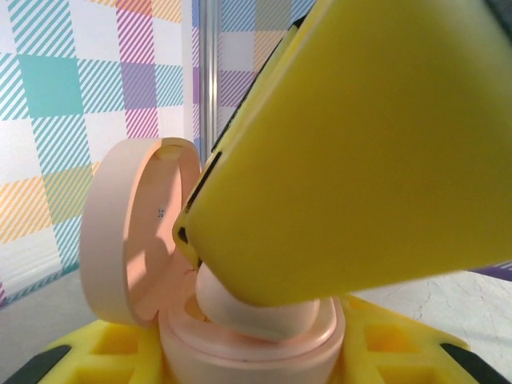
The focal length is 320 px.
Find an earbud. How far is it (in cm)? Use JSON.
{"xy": [273, 323], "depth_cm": 5.5}
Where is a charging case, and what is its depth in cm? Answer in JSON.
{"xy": [138, 278], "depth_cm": 6.9}
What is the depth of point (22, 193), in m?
0.473
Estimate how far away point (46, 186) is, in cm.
50.2
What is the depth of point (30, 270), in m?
0.501
